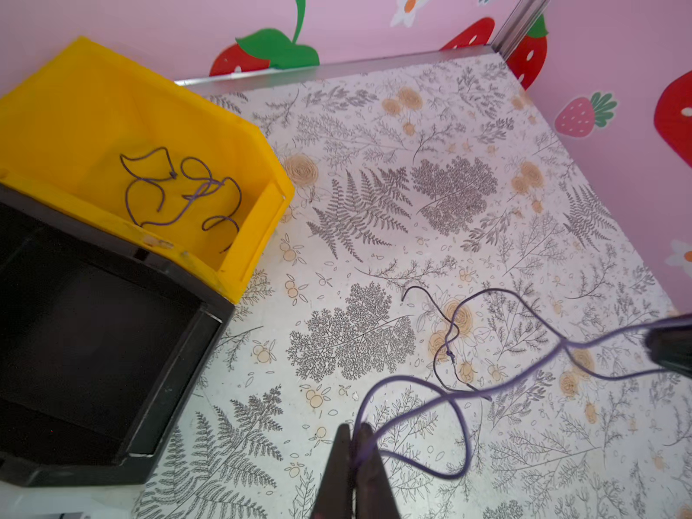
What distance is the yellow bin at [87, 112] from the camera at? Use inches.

about 9.4 inches

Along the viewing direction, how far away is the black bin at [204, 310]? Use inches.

about 8.5 inches

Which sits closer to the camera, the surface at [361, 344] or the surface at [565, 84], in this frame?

the surface at [361, 344]

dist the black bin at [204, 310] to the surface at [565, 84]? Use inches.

about 26.9 inches

